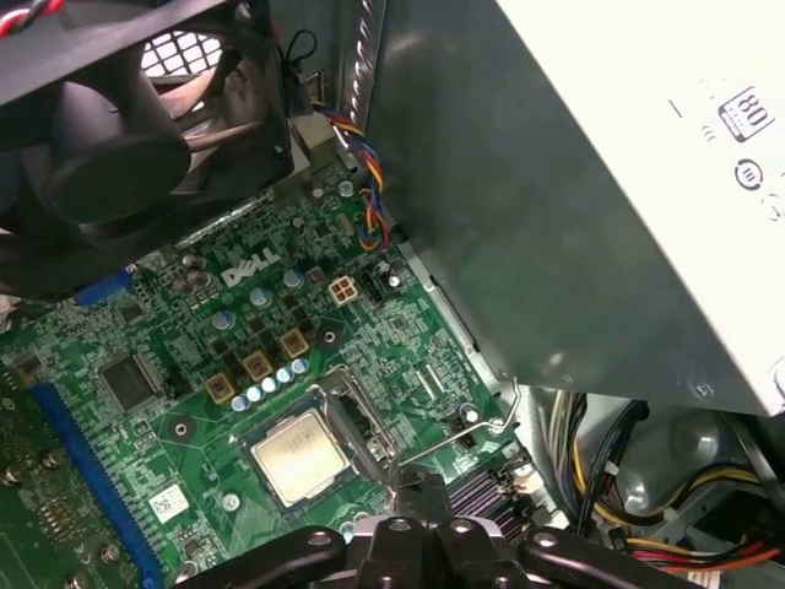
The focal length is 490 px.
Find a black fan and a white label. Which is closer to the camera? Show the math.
Black fan: at (113, 168), depth ≈ 11.6 cm
White label: at (169, 502), depth ≈ 20.5 cm
Comparison: 11.6 < 20.5
Answer: black fan
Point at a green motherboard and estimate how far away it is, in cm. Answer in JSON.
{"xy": [198, 379], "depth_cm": 21.3}
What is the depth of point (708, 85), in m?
0.098
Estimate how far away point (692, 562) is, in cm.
18.7
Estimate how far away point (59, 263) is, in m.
0.148
